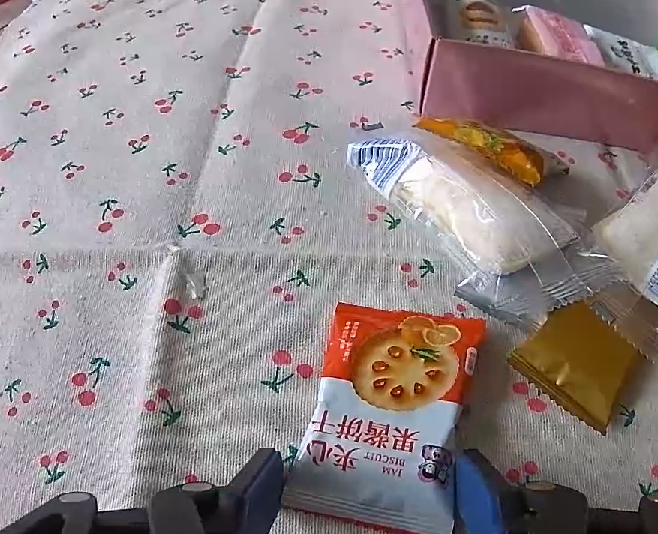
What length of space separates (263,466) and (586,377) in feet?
0.354

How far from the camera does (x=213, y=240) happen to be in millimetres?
214

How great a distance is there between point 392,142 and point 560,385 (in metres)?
0.112

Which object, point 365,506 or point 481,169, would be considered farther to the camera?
point 481,169

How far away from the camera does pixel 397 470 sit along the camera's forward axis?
0.141 m

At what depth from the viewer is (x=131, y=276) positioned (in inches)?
7.99

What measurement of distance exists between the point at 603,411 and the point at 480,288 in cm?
5.8

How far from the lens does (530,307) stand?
0.178m

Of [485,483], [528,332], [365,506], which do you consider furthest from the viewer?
[528,332]

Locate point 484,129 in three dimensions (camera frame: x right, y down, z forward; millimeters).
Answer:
(58, -53, 203)

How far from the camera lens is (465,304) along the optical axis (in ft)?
0.637

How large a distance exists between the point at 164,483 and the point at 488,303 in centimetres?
12.0

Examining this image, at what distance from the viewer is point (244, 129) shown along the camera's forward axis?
0.255 metres

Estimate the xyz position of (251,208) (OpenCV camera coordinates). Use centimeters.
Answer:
(-3.1, -2.4, 22.4)

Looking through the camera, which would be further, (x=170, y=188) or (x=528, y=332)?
(x=170, y=188)

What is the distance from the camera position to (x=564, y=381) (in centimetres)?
16.5

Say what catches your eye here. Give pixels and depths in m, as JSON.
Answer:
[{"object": "orange-and-white jam biscuit packet", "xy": [389, 421], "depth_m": 0.148}]

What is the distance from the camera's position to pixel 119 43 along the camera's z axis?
0.313 m
